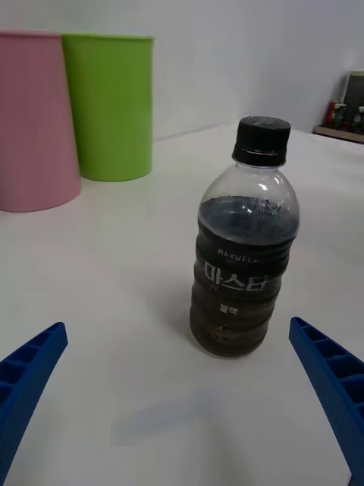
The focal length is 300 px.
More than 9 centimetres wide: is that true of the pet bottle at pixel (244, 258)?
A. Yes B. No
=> B
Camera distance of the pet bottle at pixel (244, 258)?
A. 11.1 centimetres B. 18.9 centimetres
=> B
